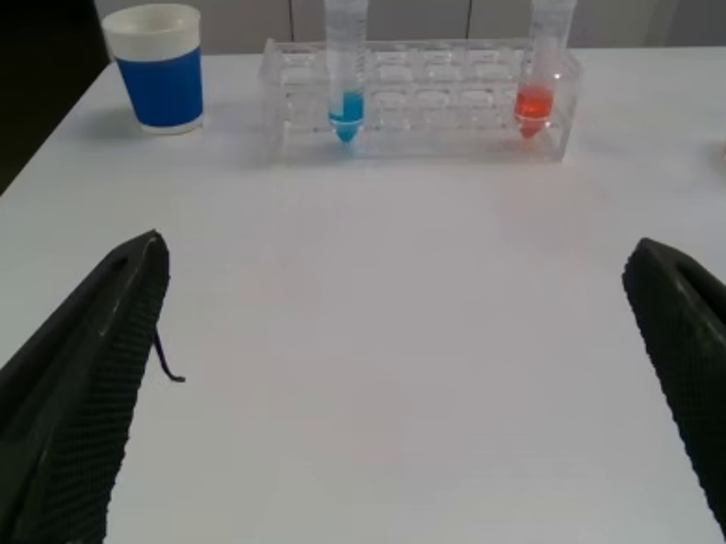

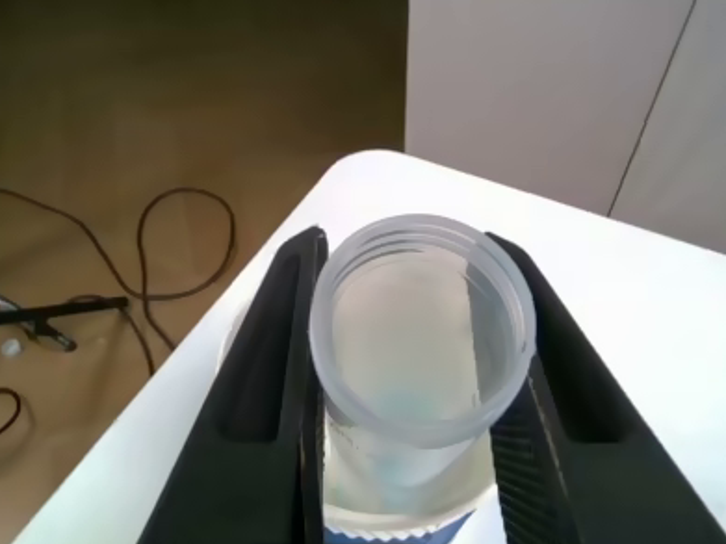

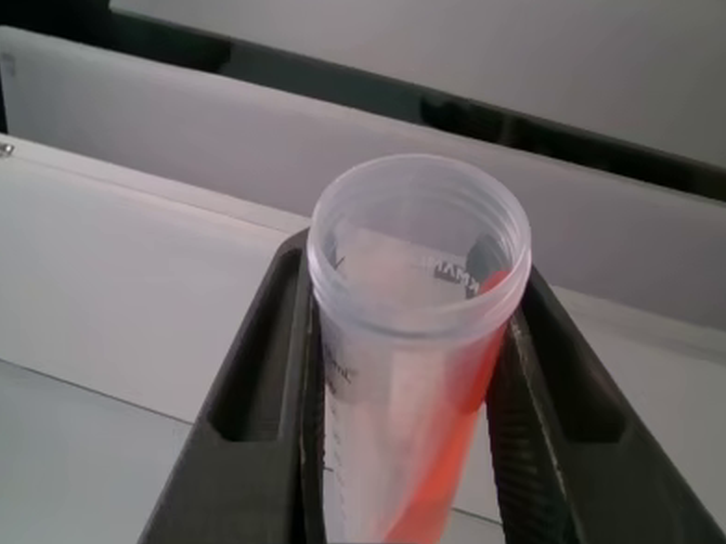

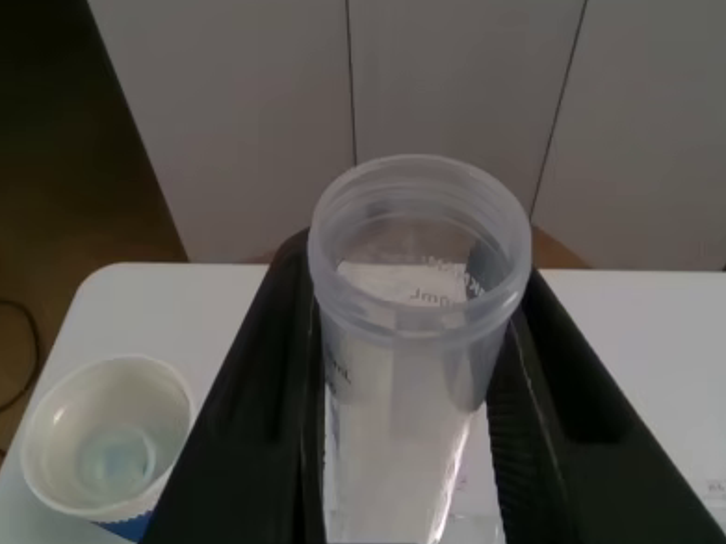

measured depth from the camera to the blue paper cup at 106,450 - 260 mm.
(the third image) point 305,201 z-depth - 1082 mm.
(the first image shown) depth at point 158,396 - 305 mm.
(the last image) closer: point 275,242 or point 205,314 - Point 205,314.
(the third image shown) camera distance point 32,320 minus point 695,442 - 229 mm.
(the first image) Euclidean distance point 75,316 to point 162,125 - 459 mm.
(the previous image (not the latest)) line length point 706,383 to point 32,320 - 1070 mm.
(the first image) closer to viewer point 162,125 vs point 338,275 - Point 338,275.
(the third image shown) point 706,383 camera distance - 778 mm.
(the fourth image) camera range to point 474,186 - 104 mm.
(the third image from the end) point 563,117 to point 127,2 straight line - 1723 mm.
